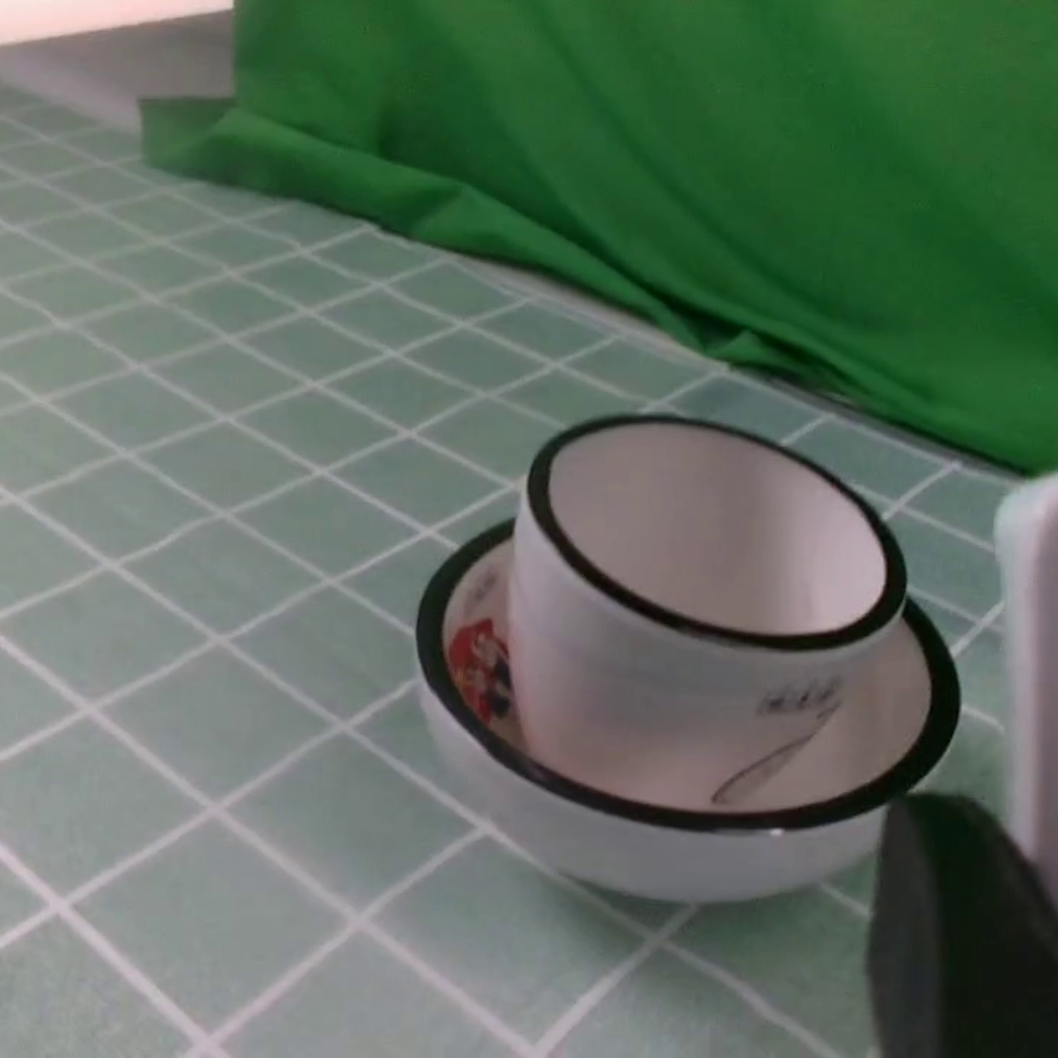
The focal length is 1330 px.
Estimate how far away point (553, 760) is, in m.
0.26
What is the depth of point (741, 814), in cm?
23.6
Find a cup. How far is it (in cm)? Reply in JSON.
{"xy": [707, 570], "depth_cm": 28.5}
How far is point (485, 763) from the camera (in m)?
0.25
